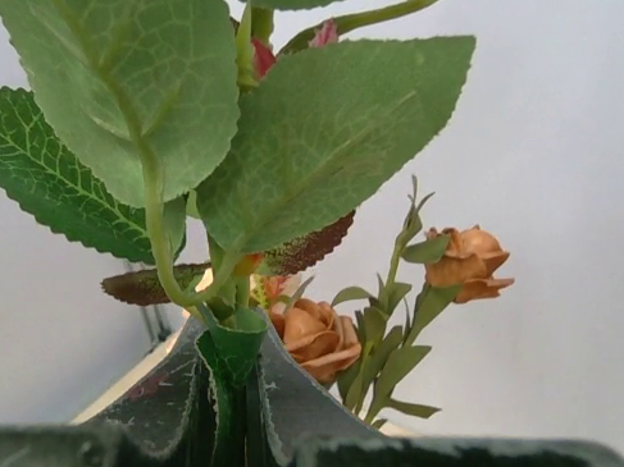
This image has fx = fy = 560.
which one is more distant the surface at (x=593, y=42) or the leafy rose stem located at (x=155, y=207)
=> surface at (x=593, y=42)
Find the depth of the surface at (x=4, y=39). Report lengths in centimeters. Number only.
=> 60.8
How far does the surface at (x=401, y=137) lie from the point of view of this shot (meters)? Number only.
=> 0.086
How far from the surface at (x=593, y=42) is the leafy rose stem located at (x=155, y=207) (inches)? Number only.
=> 16.4
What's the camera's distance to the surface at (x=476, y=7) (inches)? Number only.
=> 17.6
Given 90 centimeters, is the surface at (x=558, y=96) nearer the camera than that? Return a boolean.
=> true
